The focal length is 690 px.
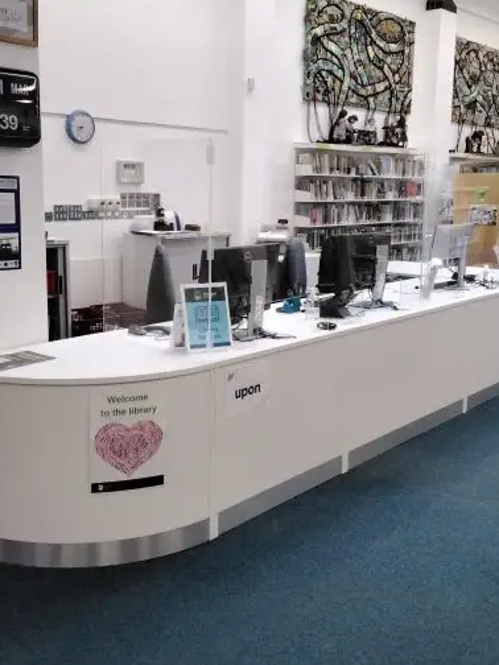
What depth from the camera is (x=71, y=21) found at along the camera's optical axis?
543cm

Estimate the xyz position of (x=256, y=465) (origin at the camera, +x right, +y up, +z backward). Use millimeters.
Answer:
(32, -616, -3265)

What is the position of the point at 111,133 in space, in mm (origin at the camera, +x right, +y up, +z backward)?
(-1198, 1726, -5890)

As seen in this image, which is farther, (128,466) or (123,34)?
(123,34)

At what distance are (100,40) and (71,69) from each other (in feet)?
1.33

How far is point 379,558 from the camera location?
3.07 meters

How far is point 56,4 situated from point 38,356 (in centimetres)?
362

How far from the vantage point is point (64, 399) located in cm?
270

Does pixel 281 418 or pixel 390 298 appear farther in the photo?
pixel 390 298

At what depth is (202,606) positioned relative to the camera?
2673 mm

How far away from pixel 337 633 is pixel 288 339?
4.37 ft

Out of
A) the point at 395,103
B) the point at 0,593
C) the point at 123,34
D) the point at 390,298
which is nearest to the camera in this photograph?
the point at 0,593

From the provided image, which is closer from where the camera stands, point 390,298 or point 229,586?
point 229,586

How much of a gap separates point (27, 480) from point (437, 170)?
762 cm

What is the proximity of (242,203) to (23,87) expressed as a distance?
13.0 feet

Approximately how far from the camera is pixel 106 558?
2876 millimetres

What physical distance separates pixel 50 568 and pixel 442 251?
3651mm

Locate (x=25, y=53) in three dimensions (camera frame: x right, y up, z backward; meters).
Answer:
(-1.00, 1.24, -2.99)

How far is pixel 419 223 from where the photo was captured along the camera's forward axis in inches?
340

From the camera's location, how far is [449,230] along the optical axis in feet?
17.3

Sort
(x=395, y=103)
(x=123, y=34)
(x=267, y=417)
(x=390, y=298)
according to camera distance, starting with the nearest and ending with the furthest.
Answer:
(x=267, y=417)
(x=390, y=298)
(x=123, y=34)
(x=395, y=103)

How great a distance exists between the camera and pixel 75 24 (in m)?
5.46

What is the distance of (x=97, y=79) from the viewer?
569cm
